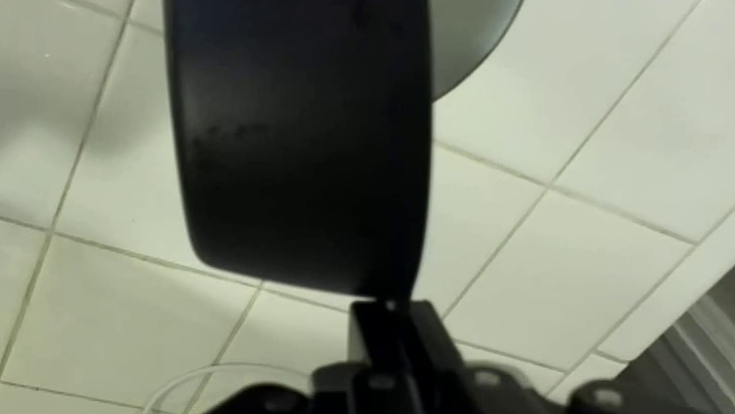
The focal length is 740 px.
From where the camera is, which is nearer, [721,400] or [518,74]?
[518,74]

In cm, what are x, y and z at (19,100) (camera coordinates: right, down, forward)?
(-15.2, -4.7, 30.9)

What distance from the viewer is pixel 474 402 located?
12.3 cm

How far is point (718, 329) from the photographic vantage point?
5.270 ft

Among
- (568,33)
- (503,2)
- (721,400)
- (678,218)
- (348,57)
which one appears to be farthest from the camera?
(721,400)

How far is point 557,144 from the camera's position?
1.311ft

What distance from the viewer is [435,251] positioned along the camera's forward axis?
0.43 meters

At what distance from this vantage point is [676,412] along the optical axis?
12.3cm

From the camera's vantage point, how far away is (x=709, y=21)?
375 mm

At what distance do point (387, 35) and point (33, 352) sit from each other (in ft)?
1.17

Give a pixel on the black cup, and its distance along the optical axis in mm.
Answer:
(299, 94), 121 mm

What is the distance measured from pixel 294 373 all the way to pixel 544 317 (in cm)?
16.3

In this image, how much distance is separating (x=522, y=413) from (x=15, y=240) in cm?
30.8

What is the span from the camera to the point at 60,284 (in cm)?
37.5

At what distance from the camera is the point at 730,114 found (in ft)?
1.35

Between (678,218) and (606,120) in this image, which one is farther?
(678,218)

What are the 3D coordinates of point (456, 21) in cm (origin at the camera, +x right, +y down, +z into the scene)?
(2.5, -5.4, 22.8)

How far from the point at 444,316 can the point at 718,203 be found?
0.17 meters
